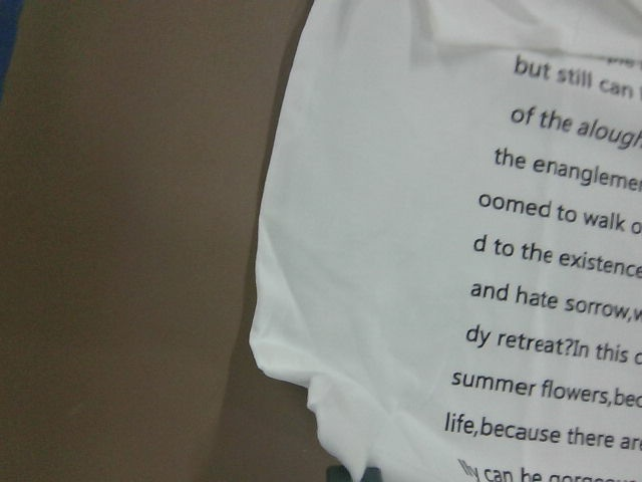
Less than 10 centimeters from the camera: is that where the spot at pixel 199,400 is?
no

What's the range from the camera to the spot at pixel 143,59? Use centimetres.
Approximately 21.7 centimeters.

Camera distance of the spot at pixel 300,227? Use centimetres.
The depth is 22.5 centimeters.

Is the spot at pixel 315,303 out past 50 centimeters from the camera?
no

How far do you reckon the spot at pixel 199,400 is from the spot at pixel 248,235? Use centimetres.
Around 8.1 centimeters.

